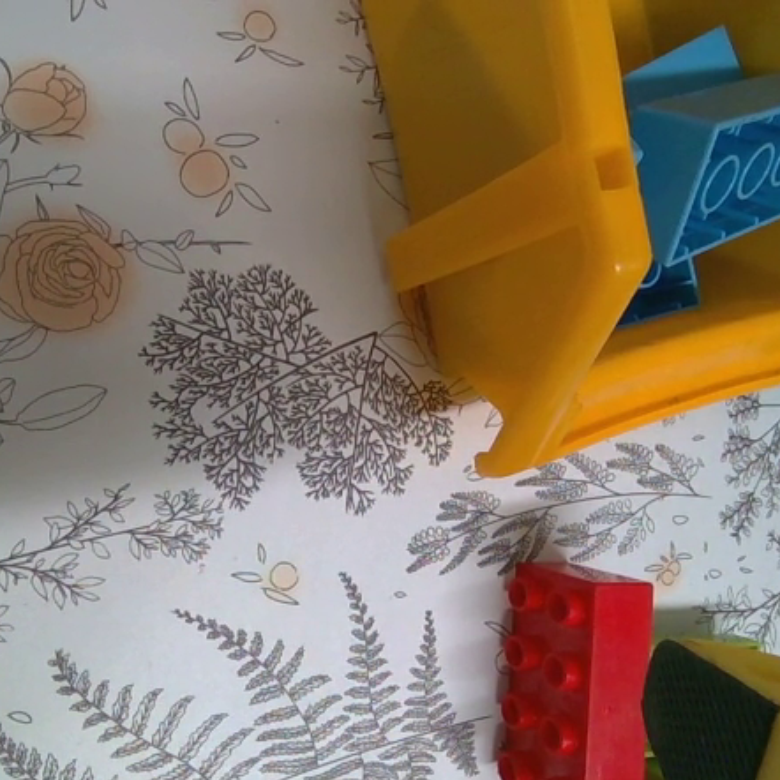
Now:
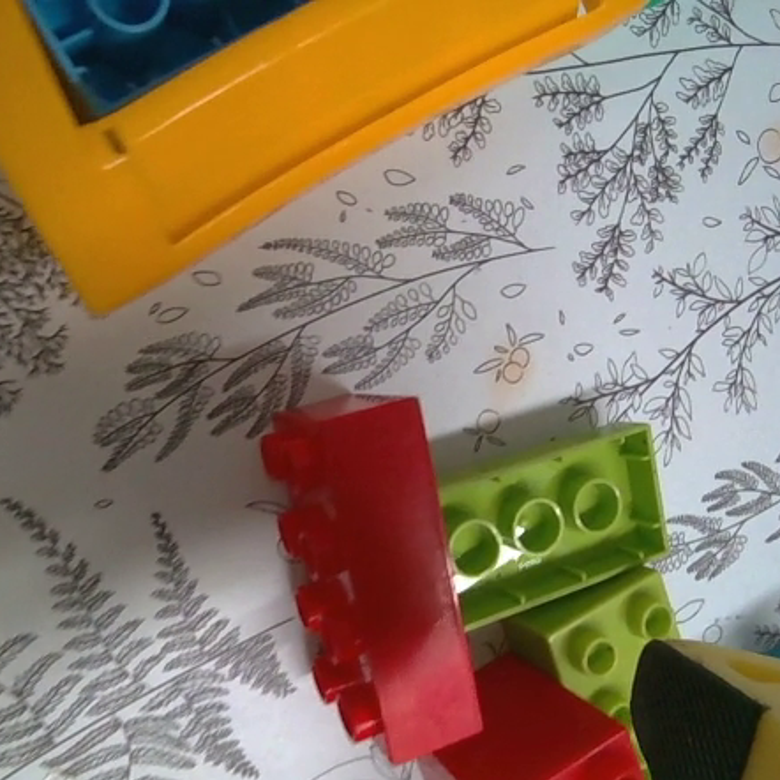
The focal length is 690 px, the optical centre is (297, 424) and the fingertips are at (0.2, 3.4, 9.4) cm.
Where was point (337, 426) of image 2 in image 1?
[605, 590]
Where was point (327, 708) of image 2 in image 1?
out of view
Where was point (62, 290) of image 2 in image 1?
[418, 440]
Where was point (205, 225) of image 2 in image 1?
[579, 439]
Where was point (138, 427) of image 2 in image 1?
[435, 547]
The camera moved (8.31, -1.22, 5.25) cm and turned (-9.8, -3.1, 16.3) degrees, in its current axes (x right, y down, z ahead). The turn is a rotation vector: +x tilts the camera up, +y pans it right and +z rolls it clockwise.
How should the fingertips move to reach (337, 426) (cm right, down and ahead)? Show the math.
In image 1: (605, 590)
Lens distortion: small
With the camera's turn undone = (605, 590) rotated by (9.8, 3.1, -16.3) degrees = (664, 375)
Shift in x = 664 - 337 = 327 px
Pixels from centre = 664 - 297 = 367 px
Depth = (focal length · move right - pixels from centre · move ahead) / shift = (690 · 8.31 - 367 · 5.25) / 327 = (5733.9 - 1926.75) / 327 = 3807.15 / 327 = 11.6 cm
Right of the camera = (x - centre x) · depth / focal length = (337 - 297) · 11.6 / 690 = 0.7 cm
Down from the camera = (y - centre y) · depth / focal length = (426 - 424) · 11.6 / 690 = 0.0 cm
From the fingertips = (right, down, depth) - fingertips = (0.7, 0.0, 11.6) - (0.2, 3.4, 9.4) = (0.5, -3.4, 2.2) cm
Between the fingers? no
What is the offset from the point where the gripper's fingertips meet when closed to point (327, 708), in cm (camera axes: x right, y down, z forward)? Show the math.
In image 1: out of view, so can't triangulate
Depth ≈ 15.1 cm
Right of the camera = (x - centre x) · depth / focal length = (327 - 297) · 15.1 / 690 = 0.7 cm
Down from the camera = (y - centre y) · depth / focal length = (708 - 424) · 15.1 / 690 = 6.2 cm
From the fingertips = (right, down, depth) - fingertips = (0.7, 6.2, 15.1) - (0.2, 3.4, 9.4) = (0.5, 2.8, 5.7) cm
Between the fingers? no
